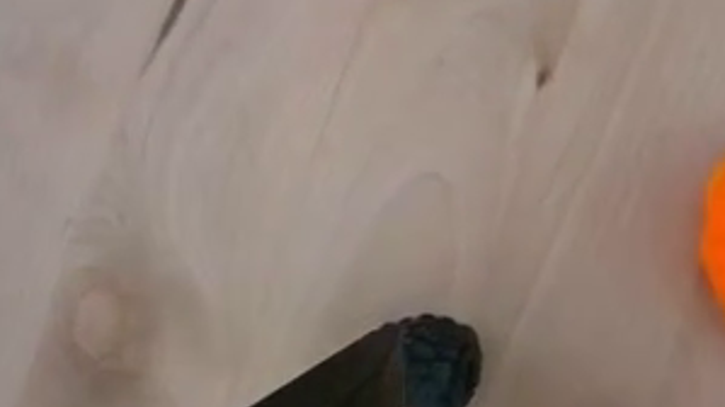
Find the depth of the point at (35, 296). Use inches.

Close to 6.7 in.

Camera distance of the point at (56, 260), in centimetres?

The camera is 17.1 cm from the point at (56, 260).

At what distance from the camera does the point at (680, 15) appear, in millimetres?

Maybe 163 mm.

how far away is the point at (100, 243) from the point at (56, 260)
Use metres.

Around 0.009 m, point to point.

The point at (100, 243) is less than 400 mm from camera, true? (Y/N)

Y

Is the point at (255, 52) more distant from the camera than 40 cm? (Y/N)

N

